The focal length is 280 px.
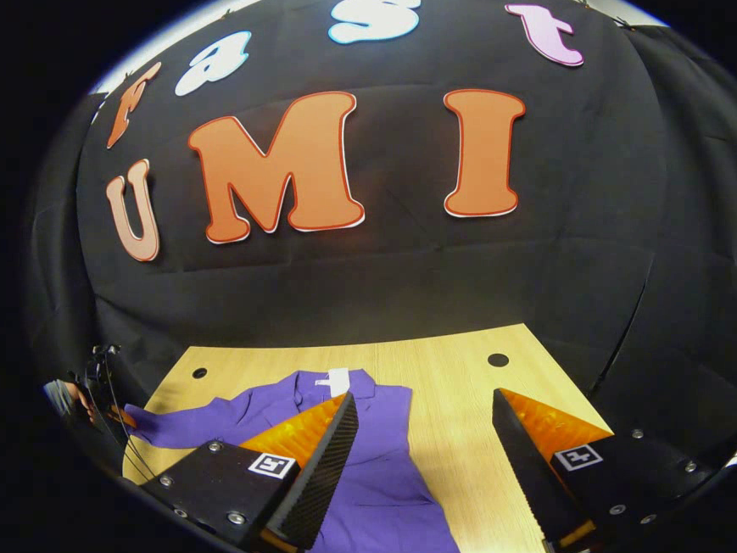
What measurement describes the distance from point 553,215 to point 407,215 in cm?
32.7

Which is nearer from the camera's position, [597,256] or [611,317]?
[597,256]

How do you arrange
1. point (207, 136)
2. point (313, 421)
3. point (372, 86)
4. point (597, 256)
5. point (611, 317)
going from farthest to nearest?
point (611, 317) > point (597, 256) > point (207, 136) > point (372, 86) > point (313, 421)

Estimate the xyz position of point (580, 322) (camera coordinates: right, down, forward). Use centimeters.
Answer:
(61.7, 15.7, 61.7)

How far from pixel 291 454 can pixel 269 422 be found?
50.5 cm

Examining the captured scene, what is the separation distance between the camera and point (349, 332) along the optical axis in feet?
2.334

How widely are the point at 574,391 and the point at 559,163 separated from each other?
56.1cm

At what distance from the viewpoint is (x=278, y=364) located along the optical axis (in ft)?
2.266

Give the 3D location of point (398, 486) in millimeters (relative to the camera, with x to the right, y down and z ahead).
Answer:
(26, 368, 302)

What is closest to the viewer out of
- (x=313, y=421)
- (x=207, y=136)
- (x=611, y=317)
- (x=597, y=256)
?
(x=313, y=421)

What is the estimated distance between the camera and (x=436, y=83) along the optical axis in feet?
1.132

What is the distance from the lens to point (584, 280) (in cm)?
55.5

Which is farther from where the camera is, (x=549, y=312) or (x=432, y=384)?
(x=549, y=312)

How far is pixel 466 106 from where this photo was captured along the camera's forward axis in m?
0.365

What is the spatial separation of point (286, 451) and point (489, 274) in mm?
597

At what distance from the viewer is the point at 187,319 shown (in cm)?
68.1

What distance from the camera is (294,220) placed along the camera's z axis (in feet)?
1.650

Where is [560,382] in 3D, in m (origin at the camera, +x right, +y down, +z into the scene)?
(0.417, 0.275, 0.455)

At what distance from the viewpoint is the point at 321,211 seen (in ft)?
1.619

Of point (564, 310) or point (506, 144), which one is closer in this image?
point (506, 144)

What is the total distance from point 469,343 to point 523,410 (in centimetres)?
62.4

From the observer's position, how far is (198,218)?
0.499 meters

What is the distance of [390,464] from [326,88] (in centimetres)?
71.8
